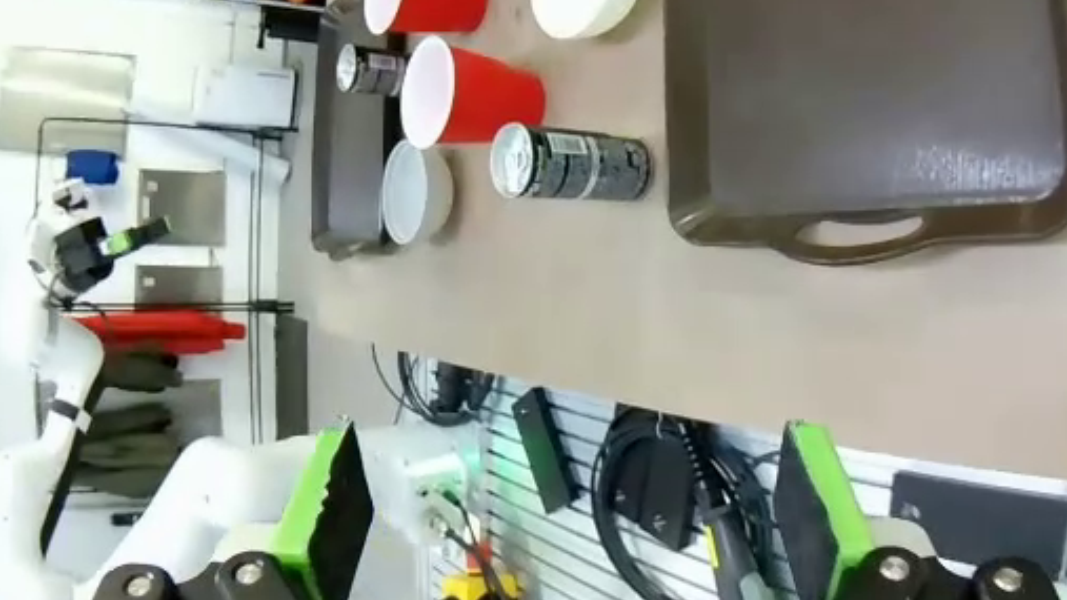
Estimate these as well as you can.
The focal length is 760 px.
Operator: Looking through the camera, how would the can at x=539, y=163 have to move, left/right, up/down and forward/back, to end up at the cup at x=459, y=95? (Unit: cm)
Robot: 7cm to the left; 7cm up; 11cm forward
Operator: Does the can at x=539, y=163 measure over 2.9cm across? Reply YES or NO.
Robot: YES
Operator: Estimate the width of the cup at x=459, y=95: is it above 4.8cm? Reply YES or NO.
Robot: YES
